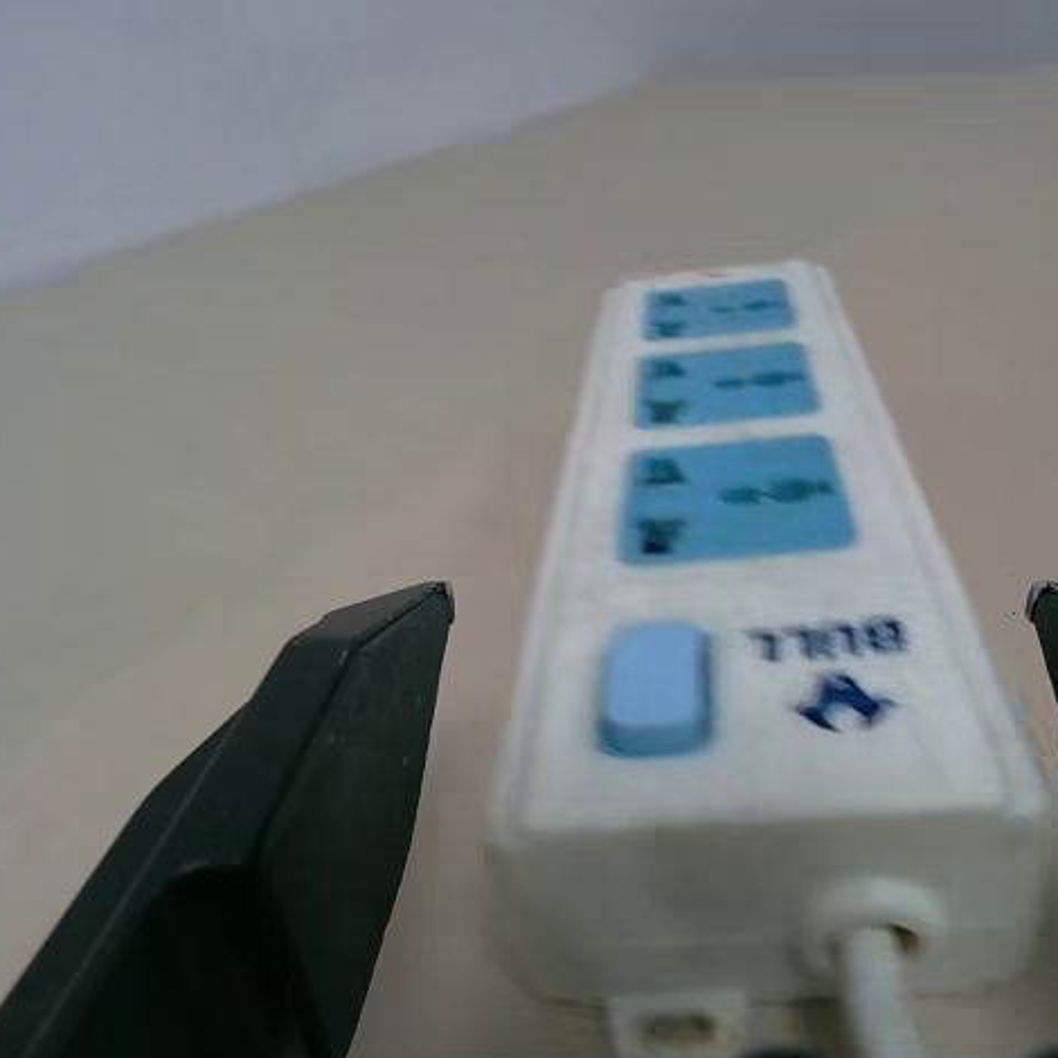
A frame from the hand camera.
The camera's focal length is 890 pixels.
Query: Would placing the white charger require less free space than placing the blue switch?
Result: No
Query: Would you advise leaving a smaller empty area for the blue switch than for the white charger on a desk?
Result: Yes
